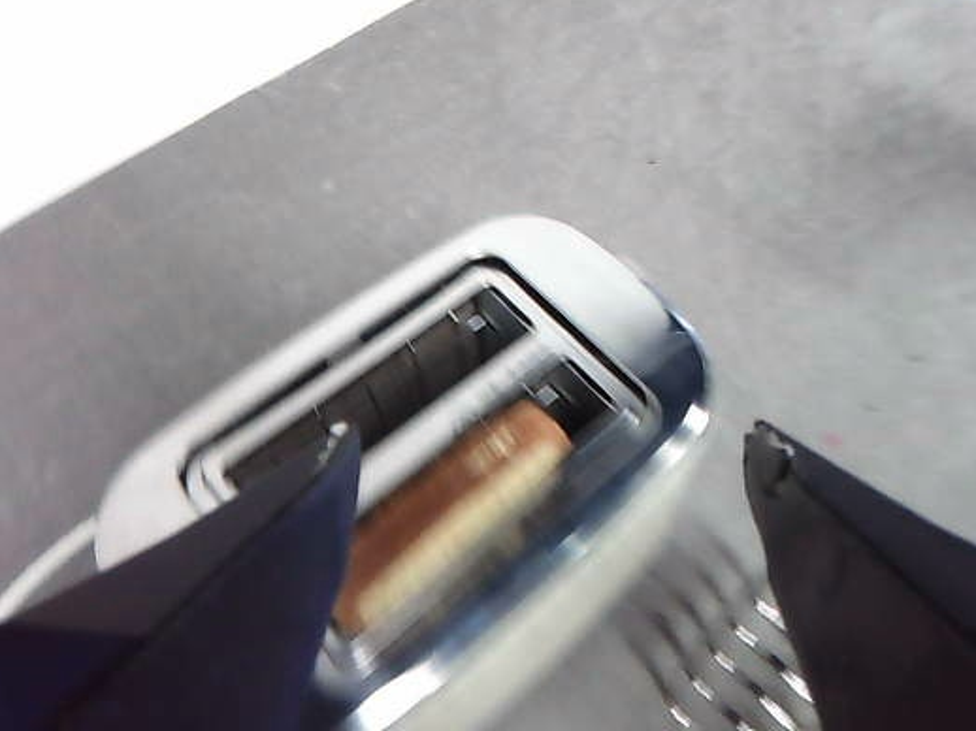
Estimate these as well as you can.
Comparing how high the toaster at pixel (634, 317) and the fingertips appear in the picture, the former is higher.
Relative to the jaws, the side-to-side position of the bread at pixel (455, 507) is 3.4 centimeters to the left.
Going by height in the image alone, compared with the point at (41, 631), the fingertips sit higher.
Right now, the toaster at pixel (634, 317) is 26.1 centimeters from the gripper tips.
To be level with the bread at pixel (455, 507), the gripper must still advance 13.4 centimeters.
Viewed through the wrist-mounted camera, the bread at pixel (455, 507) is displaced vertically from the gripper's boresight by 10.5 centimeters down.
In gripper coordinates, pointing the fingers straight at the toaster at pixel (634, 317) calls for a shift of 3.6 centimeters to the right and 8.1 centimeters down.
